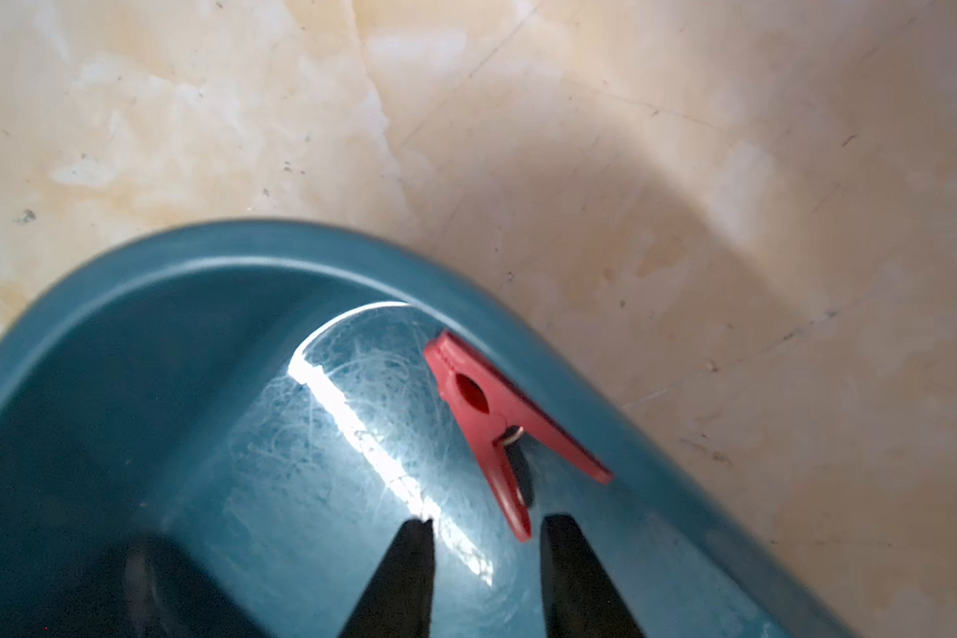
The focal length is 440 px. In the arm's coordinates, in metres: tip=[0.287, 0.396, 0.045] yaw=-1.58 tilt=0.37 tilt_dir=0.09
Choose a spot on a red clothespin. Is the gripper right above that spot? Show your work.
Red clothespin: at (493, 412)
Going straight down, the gripper lands at: (485, 486)
Gap right in the image ≈ 0.003 m
Gap up in the image ≈ 0.025 m
Image right, in the arm's axes = (cos(yaw), sin(yaw)) = (cos(-1.58), sin(-1.58)) = (-0.009, -1.000)
Image up, in the arm's axes = (-sin(yaw), cos(yaw)) = (1.000, -0.009)
Move = gap right × image right + gap up × image up = 0.003 × (-0.009, -1.000) + 0.025 × (1.000, -0.009) = (0.025, -0.003) m
New position = tip + move = (0.287, 0.396) + (0.025, -0.003) = (0.312, 0.393) m
Length of the move = √(0.025² + (-0.003)²) = 0.025 m
Lined up (within 0.02 m)? 0.025 ≥ 0.02, so no
